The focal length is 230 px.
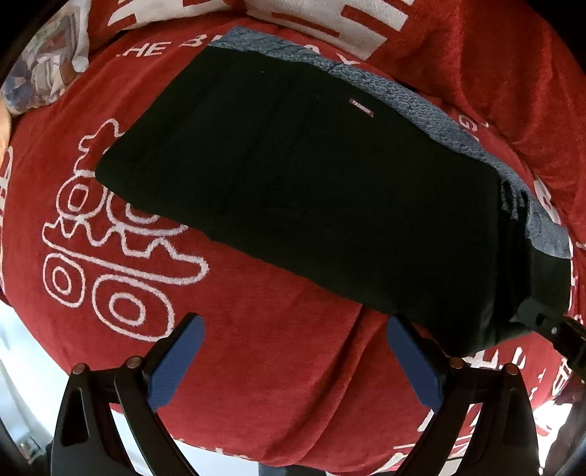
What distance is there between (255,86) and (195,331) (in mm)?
158

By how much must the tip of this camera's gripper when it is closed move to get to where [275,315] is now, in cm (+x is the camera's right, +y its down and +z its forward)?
(-1.3, 1.1, 1.8)

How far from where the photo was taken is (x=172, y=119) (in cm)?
11.8

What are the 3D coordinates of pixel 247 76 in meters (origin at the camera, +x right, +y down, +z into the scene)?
(-0.034, -0.125, 0.126)

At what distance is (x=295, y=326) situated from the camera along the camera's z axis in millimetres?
152

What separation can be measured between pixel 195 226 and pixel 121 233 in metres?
0.070

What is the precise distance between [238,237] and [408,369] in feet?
0.364

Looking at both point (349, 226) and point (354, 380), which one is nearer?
point (349, 226)

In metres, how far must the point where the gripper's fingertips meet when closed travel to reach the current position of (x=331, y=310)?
0.039

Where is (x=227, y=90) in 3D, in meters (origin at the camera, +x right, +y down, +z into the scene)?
(-0.046, -0.110, 0.124)

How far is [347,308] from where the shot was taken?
0.160m

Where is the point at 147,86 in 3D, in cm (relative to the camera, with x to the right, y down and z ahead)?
(-13.9, -15.4, 13.7)

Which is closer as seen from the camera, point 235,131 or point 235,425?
point 235,131

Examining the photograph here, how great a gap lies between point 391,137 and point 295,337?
0.545ft

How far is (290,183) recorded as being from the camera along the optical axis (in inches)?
5.14

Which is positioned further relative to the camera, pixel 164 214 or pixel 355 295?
pixel 355 295

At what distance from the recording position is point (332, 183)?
0.136 metres

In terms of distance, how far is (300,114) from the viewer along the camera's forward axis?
0.432 feet

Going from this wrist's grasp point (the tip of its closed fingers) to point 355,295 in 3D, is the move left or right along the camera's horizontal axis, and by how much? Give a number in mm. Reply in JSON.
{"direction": "right", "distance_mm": 40}

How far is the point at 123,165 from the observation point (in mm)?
107

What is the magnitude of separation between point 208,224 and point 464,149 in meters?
0.233

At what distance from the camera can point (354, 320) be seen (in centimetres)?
16.2

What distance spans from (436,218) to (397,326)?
105 mm

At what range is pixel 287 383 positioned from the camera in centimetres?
15.1

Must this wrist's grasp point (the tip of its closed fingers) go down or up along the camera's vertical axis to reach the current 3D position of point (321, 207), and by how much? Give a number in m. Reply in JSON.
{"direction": "up", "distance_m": 0.060}
